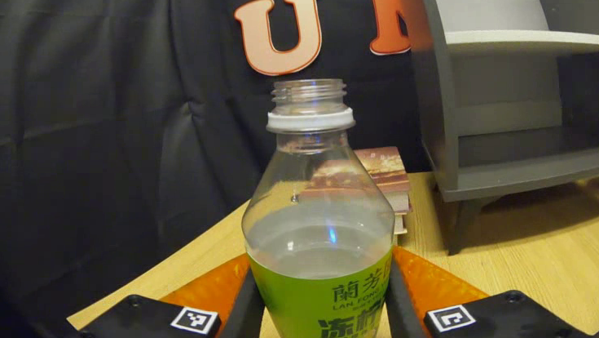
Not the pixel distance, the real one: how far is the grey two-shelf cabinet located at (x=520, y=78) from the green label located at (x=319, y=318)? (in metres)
Approximately 0.589 m.
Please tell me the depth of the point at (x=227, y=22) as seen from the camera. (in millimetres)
Estimated at 753 mm.
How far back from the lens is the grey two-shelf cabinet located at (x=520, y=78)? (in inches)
It's 14.4 in away.
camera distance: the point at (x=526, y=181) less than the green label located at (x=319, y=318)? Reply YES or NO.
NO.
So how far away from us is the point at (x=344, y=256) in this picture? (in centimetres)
Depth: 8.9 cm.
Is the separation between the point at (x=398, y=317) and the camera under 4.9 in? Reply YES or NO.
YES.
